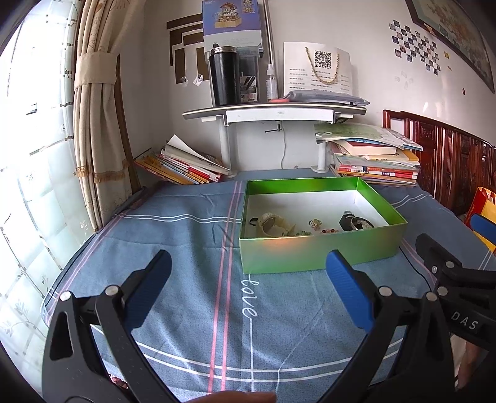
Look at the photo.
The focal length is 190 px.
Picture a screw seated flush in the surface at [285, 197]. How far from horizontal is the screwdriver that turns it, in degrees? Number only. 3
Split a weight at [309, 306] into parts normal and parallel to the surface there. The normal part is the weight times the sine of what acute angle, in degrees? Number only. 90
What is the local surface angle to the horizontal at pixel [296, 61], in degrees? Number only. 89
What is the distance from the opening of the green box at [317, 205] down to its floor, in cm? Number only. 6.9
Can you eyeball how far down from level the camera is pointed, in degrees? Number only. 28
